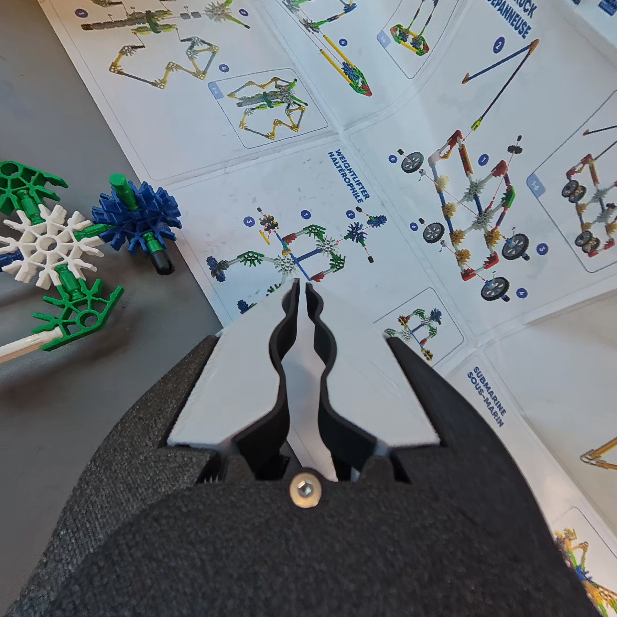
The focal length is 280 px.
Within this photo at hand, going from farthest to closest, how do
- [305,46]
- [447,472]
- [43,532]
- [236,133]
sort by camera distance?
[305,46] > [236,133] > [43,532] > [447,472]

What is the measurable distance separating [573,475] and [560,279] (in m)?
0.127

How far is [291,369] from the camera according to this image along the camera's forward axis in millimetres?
157

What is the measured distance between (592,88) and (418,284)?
0.119 m

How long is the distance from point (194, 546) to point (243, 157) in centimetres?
19.8

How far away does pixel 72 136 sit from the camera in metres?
0.156

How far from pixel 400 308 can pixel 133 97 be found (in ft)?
0.707

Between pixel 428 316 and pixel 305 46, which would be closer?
pixel 428 316

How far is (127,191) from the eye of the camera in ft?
0.377

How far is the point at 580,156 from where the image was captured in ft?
0.459

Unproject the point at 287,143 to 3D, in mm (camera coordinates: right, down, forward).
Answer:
(-15, -115, 196)

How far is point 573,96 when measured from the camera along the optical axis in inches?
5.39

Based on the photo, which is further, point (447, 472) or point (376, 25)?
point (376, 25)

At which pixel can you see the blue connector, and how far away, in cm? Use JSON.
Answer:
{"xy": [138, 216], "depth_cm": 13.1}

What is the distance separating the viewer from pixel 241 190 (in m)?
0.177

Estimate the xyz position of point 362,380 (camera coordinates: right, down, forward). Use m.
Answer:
(0.016, 0.021, 0.080)

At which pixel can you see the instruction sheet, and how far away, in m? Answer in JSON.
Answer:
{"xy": [404, 90], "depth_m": 0.218}

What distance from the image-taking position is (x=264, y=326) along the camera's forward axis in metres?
0.101

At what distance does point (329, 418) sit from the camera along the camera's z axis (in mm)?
70
